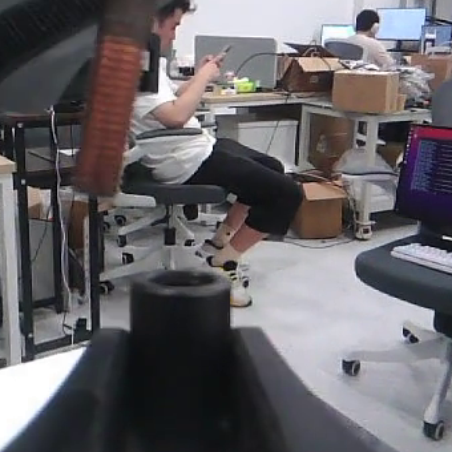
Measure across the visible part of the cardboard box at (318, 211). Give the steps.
Real size ≈ 27.9 cm
Edge pixels: (316, 238), (322, 184)
Size in the image = √((322 − 316)² + (238 − 184)²) = 54 px
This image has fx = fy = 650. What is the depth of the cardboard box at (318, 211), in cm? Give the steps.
Depth = focal length × real size / size in the image = 650 × 27.9 / 54 = 335.8 cm
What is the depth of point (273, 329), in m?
2.404
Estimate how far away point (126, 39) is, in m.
0.116
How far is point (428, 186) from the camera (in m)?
2.056
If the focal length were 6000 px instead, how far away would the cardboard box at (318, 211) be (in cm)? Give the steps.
Depth = focal length × real size / size in the image = 6000 × 27.9 / 54 = 3100.0 cm
